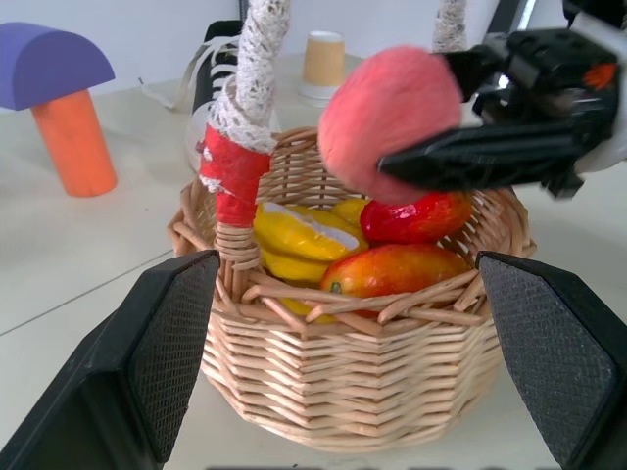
[request] What distance is the surface at (254,143) from the camera at in centimeters?
[reply] 12.6cm.
[request] Quick check: how far is the surface at (377,122) from the surface at (466,187) in centimeters?
[reply] 4.1cm or so.
[request] From the camera's viewpoint, is the surface at (452,261) closer in than the surface at (254,160)? Reply YES or NO.
[reply] NO.
[request] Distance of the surface at (452,261) relative to the surface at (242,425) in centimeters?
[reply] Roughly 15.2cm in a straight line.
[request] Checking: how far is the surface at (242,425) from my camera right now in centimeters?
[reply] Estimated at 20.3cm.
[request] depth from camera for the surface at (466,187)
Report lengths in centimeters.
[reply] Maybe 14.3cm.
